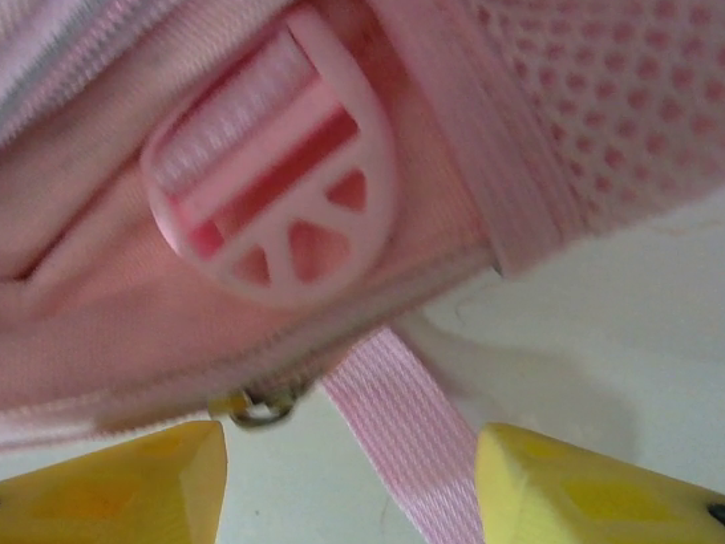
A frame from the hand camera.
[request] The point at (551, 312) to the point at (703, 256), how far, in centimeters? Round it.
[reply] about 3 centimeters
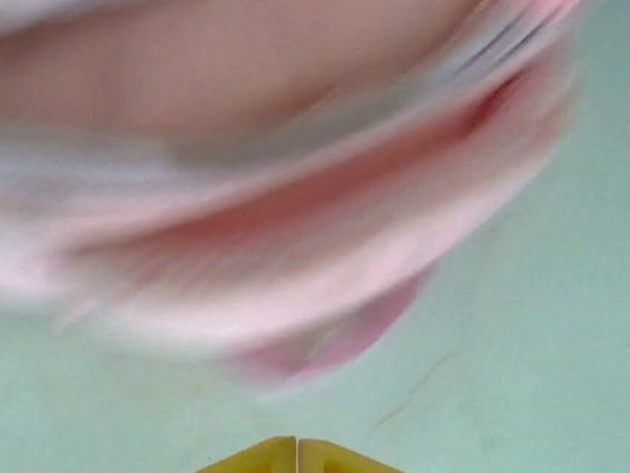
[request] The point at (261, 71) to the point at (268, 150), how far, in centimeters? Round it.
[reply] about 3 centimeters
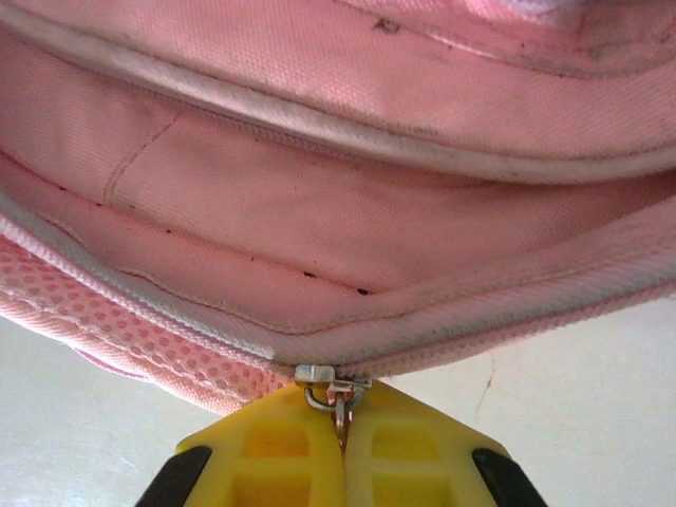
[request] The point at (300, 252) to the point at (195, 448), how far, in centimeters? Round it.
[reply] about 6 centimeters
